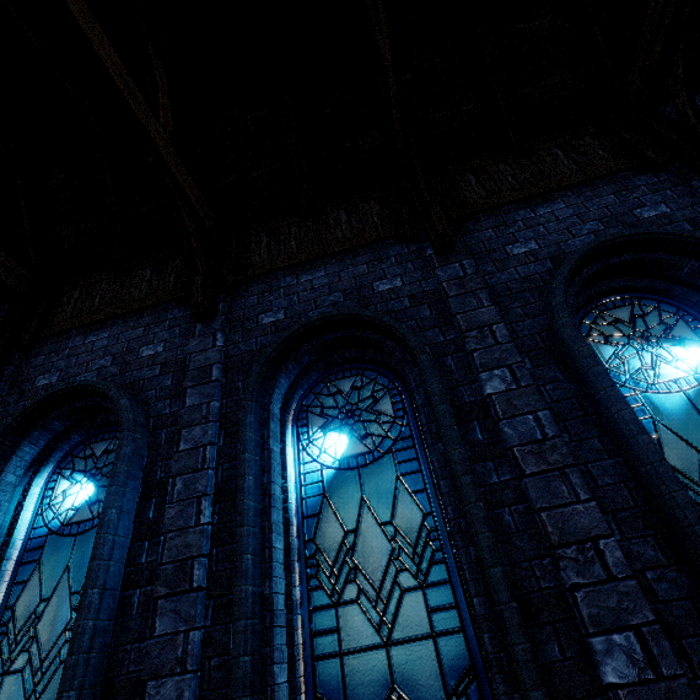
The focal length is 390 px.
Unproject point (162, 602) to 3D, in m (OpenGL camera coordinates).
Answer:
(-1.44, -1.94, -3.08)

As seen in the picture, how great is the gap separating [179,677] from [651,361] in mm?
4676

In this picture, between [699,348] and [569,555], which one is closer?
[569,555]

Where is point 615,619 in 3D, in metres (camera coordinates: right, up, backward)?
(1.61, -1.63, -2.38)

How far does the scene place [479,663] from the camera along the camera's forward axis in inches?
109

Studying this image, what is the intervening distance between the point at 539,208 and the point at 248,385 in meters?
3.97

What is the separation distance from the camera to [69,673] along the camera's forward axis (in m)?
2.75

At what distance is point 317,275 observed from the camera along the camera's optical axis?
4.95 meters

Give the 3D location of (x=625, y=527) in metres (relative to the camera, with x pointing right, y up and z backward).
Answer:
(1.89, -1.22, -2.69)

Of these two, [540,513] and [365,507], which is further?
[365,507]

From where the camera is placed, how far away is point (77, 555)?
3970mm

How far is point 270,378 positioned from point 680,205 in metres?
4.80

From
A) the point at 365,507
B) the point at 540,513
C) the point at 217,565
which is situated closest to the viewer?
the point at 540,513

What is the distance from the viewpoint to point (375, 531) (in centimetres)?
343

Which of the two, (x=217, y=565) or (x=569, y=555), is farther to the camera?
(x=217, y=565)

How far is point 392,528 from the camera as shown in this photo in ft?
11.2

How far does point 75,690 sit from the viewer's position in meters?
2.74

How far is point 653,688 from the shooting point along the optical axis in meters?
2.18

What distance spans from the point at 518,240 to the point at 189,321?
412 centimetres

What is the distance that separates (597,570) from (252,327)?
12.8 feet

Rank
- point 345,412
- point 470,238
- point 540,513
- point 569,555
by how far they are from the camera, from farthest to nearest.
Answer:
point 470,238 > point 345,412 > point 540,513 > point 569,555

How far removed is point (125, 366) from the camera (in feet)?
15.8

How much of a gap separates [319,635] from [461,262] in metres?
3.78
